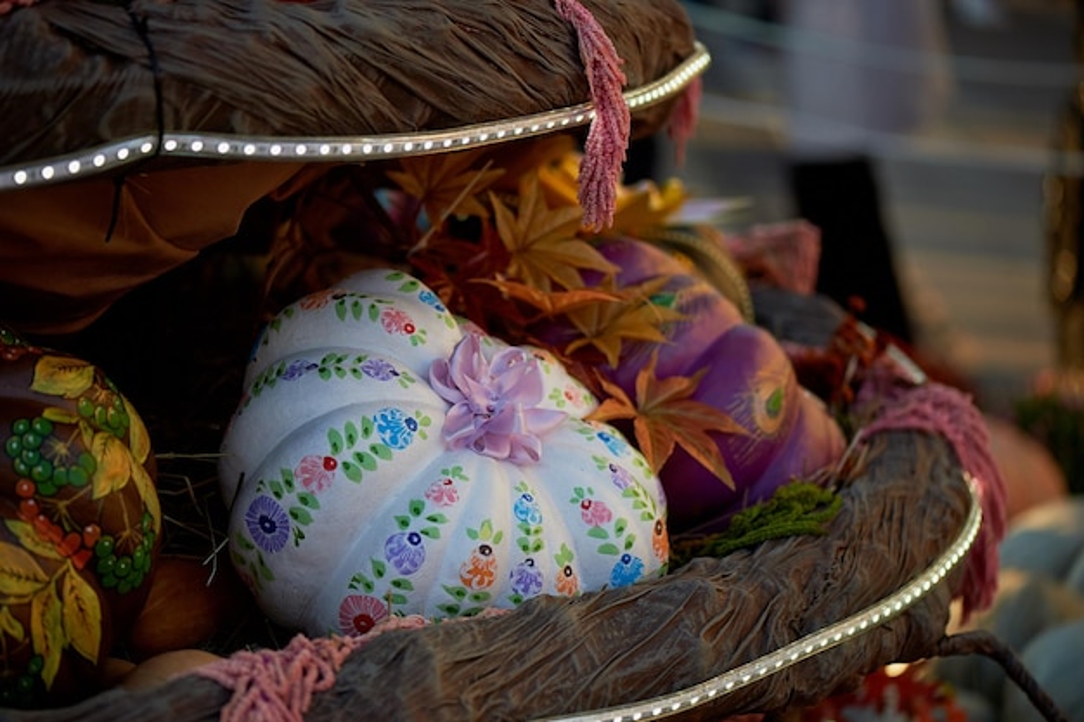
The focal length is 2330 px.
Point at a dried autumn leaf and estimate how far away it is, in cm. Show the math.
Location: (671, 419)
Edge pixels: (603, 383), (733, 478)
Apparent span = √((733 - 603)² + (478 - 383)²) = 161 px
Real span ≈ 9.8 cm
Distance from the camera = focal length × real span / apparent span = 2330 × 9.8 / 161 = 141.8 cm
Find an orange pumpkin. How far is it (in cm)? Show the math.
Location: (186, 606)
Edge pixels: (127, 646), (236, 575)
Apparent span = √((236 - 127)² + (646 - 575)²) = 130 px
Real span ≈ 7.2 cm
Distance from the camera = focal length × real span / apparent span = 2330 × 7.2 / 130 = 129.0 cm
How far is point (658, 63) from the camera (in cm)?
137.9
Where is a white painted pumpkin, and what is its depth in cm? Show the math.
Location: (421, 468)
Edge pixels: (231, 423), (664, 523)
Apparent span = √((664 - 231)² + (523 - 423)²) = 444 px
Real span ≈ 24.3 cm
Distance from the camera = focal length × real span / apparent span = 2330 × 24.3 / 444 = 127.5 cm
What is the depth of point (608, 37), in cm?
131.3
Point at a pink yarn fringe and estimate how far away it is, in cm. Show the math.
Location: (968, 452)
Edge pixels: (887, 367), (996, 591)
Apparent span = √((996 - 887)² + (591 - 367)²) = 249 px
Real span ≈ 16.6 cm
Distance from the camera = focal length × real span / apparent span = 2330 × 16.6 / 249 = 155.3 cm
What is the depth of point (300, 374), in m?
1.28
